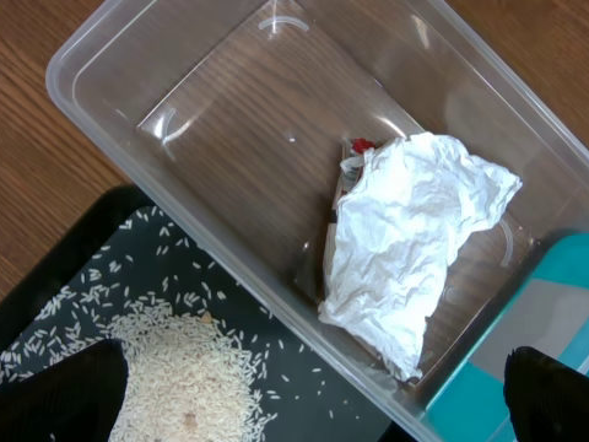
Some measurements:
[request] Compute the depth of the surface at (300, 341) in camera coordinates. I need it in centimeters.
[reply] It's roughly 29.6cm from the lens.
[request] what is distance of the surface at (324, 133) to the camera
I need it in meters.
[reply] I'd estimate 0.309m.
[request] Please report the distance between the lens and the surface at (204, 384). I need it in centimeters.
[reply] It's roughly 28.5cm from the lens.
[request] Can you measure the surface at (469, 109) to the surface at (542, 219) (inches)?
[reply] The distance is about 4.3in.
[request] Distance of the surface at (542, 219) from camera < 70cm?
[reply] yes
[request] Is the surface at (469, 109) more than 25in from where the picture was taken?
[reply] no
